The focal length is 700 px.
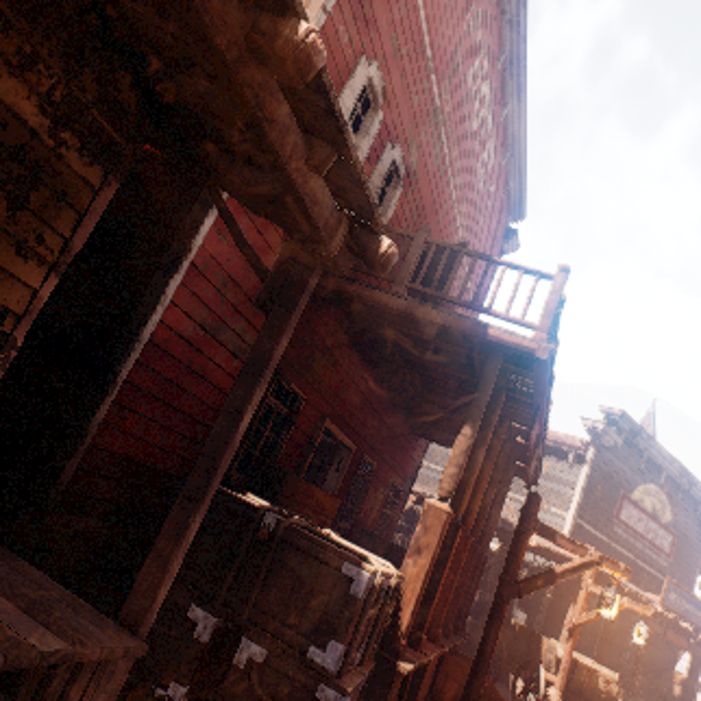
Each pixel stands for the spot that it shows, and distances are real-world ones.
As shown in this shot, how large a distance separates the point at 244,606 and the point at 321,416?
18.6 ft

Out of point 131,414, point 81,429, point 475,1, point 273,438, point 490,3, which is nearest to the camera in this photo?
point 81,429

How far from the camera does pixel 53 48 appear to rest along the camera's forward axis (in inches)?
166

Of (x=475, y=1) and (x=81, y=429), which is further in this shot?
(x=475, y=1)

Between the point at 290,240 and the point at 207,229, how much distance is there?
2.33 m

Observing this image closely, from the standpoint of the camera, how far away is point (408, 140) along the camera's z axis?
11.3 meters

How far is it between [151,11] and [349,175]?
1384 mm

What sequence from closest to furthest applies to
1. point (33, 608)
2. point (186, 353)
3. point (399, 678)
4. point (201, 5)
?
point (201, 5) < point (33, 608) < point (186, 353) < point (399, 678)

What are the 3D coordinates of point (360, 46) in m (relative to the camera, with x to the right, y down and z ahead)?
(0.13, -3.94, 8.50)

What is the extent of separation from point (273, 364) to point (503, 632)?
16620 mm

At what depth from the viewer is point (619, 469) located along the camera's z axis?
25.4 metres

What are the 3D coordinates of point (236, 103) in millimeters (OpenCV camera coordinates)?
(-510, -1106, 2941)

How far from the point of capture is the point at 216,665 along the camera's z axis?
7.06 meters

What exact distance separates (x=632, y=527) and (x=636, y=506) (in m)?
0.75

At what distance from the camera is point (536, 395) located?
10119mm

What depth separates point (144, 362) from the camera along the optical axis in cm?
673

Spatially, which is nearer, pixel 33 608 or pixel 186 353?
pixel 33 608

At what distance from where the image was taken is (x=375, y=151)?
10182 millimetres

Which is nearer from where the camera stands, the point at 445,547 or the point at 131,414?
the point at 131,414

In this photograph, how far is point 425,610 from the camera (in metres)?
9.94

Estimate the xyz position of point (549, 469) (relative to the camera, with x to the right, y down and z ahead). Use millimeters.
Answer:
(6576, 3707, 24743)

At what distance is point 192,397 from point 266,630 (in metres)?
2.58

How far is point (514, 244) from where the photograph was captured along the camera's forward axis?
901 inches
